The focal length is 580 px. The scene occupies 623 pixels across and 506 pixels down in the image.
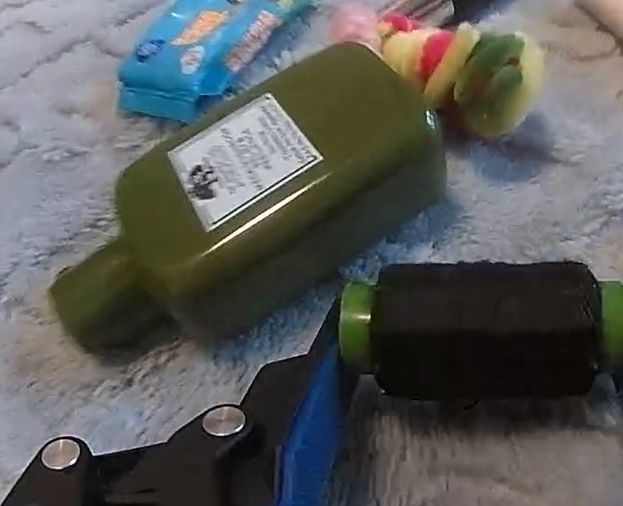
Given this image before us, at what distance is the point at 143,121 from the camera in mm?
194

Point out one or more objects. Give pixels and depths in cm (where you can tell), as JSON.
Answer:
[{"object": "big olive-green bottle", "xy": [272, 207], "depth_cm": 12.6}, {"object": "black thread spool", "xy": [483, 345]}]

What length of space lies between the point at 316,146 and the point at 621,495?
0.329 ft

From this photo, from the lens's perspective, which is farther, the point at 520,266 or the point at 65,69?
the point at 65,69

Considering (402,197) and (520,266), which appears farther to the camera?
(402,197)

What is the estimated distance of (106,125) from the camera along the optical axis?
0.648 ft

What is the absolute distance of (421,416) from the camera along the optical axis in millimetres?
119

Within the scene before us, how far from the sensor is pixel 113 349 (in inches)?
5.69

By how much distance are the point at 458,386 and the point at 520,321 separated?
1.7cm

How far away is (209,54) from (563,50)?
0.12 m

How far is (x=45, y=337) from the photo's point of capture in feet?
0.49

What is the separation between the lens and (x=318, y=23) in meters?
0.21

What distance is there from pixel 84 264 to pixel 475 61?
11.2 centimetres

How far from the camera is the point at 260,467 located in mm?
80

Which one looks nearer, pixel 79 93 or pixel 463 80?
pixel 463 80

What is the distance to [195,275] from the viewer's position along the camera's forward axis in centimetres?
12.4

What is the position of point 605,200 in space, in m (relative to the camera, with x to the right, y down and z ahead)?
(0.076, -0.013, 0.137)

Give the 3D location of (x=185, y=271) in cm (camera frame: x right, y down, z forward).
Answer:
(-2.8, 0.5, 12.4)
